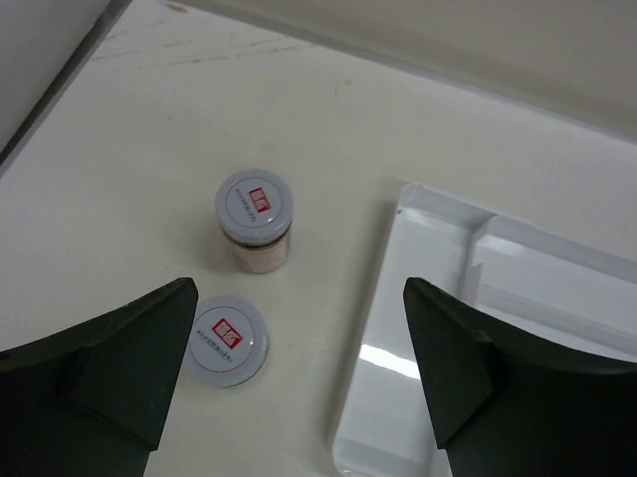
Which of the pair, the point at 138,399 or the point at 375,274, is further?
the point at 375,274

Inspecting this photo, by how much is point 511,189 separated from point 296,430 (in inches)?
13.74

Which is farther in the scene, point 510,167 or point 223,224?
point 510,167

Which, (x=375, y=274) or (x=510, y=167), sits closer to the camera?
(x=375, y=274)

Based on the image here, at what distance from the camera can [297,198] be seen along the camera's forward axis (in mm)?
416

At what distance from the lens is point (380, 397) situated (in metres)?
0.348

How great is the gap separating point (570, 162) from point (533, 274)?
168 mm

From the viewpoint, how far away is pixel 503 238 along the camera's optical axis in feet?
1.356

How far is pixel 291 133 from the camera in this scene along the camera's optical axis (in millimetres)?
446

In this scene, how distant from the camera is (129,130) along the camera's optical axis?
0.429 meters

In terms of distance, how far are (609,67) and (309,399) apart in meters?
0.502

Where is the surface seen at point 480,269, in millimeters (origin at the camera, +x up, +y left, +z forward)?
(-26, -171, 391)

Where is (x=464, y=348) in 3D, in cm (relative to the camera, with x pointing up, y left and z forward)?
(-2.5, -3.7, 9.3)

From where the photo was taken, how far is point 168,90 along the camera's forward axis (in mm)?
454

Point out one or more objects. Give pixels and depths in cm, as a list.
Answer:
- white divided tray (399, 328): 37.3 cm

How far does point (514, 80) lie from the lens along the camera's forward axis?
504mm

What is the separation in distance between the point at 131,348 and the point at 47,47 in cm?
54.2

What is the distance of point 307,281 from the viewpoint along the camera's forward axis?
384 millimetres
